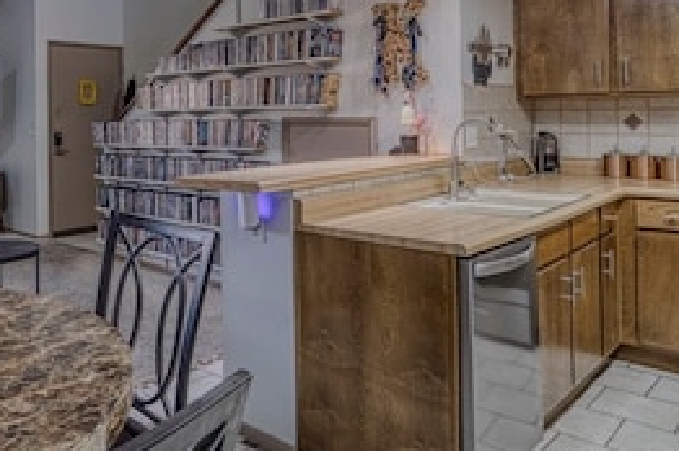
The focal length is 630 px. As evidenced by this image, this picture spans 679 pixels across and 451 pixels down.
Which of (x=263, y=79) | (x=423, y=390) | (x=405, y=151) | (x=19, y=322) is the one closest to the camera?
(x=19, y=322)

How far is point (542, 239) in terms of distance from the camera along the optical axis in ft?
9.01

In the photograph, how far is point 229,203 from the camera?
2621 mm

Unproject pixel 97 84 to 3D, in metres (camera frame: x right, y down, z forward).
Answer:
(-2.71, -1.57, 6.59)

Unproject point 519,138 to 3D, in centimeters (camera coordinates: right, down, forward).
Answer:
(105, -59, 435)

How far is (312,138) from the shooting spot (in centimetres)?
463

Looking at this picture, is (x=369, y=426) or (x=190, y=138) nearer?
(x=369, y=426)

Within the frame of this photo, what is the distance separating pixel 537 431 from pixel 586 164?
6.95 ft

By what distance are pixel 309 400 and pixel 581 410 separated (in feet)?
4.33

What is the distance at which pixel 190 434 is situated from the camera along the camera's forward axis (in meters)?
0.66

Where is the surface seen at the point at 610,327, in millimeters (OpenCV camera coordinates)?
(1212, 433, 3635)

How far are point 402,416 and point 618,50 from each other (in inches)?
103

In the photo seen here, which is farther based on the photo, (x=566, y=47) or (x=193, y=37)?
(x=193, y=37)

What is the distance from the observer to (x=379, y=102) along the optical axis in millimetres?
4180

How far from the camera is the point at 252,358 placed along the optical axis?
2.72 meters

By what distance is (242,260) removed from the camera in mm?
2645

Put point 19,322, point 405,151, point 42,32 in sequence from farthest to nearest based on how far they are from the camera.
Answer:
point 42,32
point 405,151
point 19,322

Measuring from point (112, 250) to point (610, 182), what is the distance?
2.98 metres

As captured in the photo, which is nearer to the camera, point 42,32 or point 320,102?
point 320,102

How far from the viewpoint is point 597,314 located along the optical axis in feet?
11.3

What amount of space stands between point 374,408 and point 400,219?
2.30ft

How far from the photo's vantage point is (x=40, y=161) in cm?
612

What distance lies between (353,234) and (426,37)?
1939 mm
